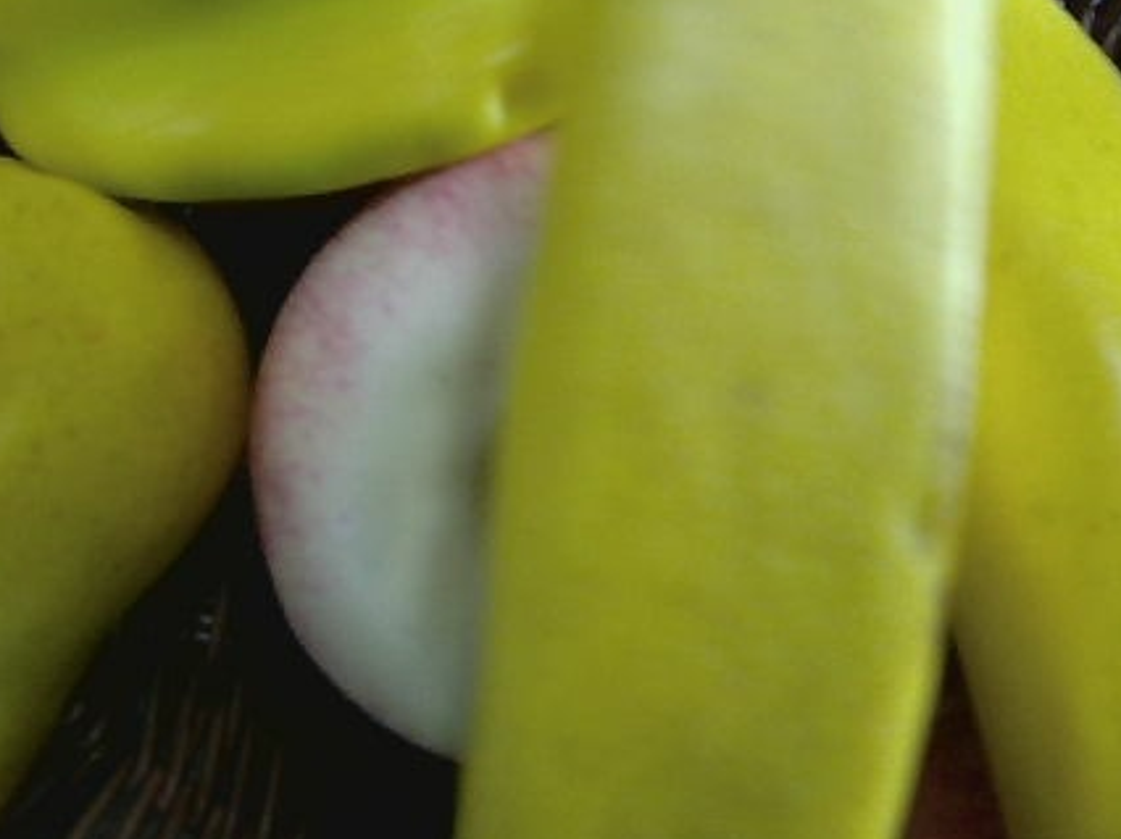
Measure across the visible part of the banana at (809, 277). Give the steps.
True size ≈ 4.2 cm
Edges: (544, 248), (981, 297)
Apparent size = √((981 − 544)² + (297 − 248)²) = 440 px
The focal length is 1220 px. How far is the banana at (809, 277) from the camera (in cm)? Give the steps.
Depth = focal length × true size ÷ apparent size = 1220 × 4.2 ÷ 440 = 11.6 cm
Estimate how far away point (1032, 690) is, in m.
0.116
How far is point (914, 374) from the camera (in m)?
0.112
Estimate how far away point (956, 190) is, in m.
0.114
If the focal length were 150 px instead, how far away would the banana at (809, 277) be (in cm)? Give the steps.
Depth = focal length × true size ÷ apparent size = 150 × 4.2 ÷ 440 = 1.4 cm
